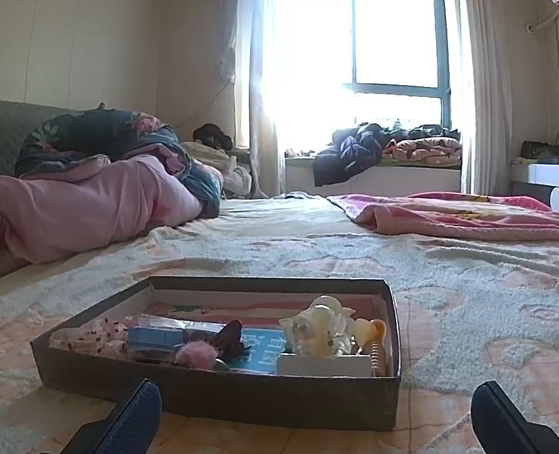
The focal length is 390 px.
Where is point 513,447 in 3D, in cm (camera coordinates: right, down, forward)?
(5.6, 5.2, 6.9)

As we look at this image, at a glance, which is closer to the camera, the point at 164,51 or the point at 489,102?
the point at 489,102

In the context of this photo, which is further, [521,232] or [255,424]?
[521,232]

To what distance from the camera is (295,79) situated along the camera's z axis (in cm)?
341.7

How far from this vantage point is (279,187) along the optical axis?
2868mm

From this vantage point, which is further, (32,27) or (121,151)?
(32,27)

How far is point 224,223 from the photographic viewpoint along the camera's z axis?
1221 millimetres

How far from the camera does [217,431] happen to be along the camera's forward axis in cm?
22.0

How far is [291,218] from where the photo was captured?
1.227 m

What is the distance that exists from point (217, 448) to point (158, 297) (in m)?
0.307

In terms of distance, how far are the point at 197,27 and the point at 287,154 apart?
139.6cm

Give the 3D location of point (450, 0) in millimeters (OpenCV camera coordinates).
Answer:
(1437, -2094, 2765)

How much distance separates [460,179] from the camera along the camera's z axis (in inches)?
109.59

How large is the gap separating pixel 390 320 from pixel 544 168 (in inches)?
100.14

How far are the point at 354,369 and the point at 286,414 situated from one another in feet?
0.180

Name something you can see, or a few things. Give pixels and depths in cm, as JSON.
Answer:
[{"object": "white box", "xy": [323, 365], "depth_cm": 24.1}]

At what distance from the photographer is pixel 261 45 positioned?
2720 millimetres

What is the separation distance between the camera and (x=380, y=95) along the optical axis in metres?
3.371
